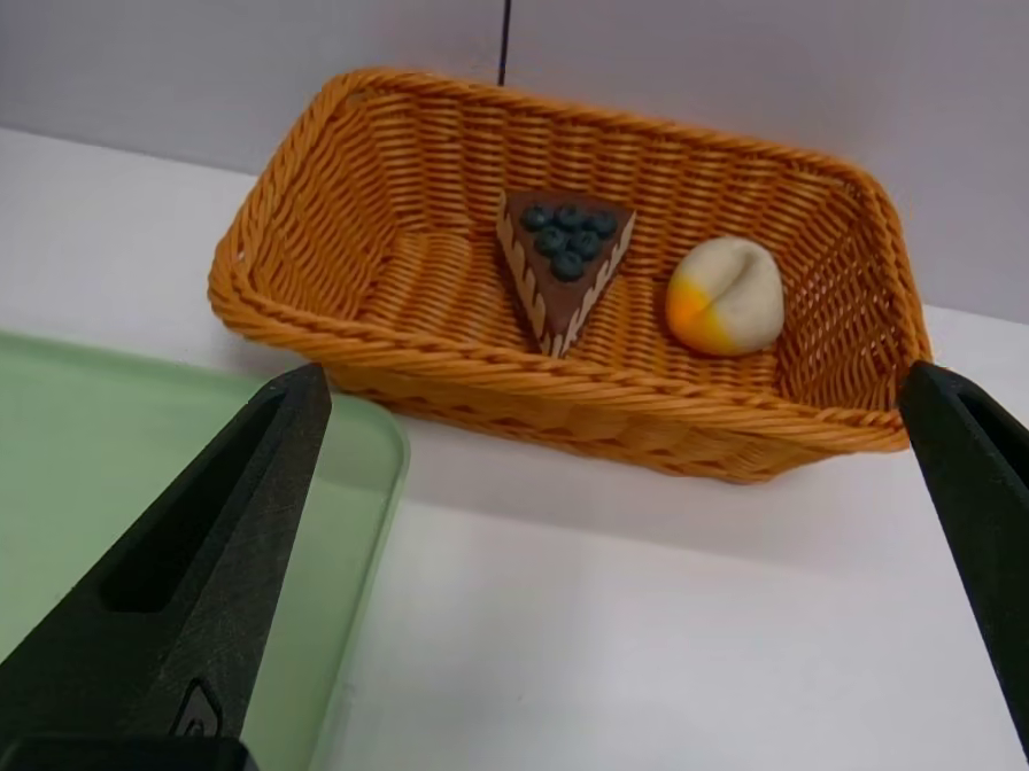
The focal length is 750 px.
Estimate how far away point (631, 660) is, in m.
0.306
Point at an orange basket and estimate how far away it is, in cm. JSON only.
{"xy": [355, 273], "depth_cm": 38.8}
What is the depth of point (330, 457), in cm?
34.4
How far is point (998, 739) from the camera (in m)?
0.306
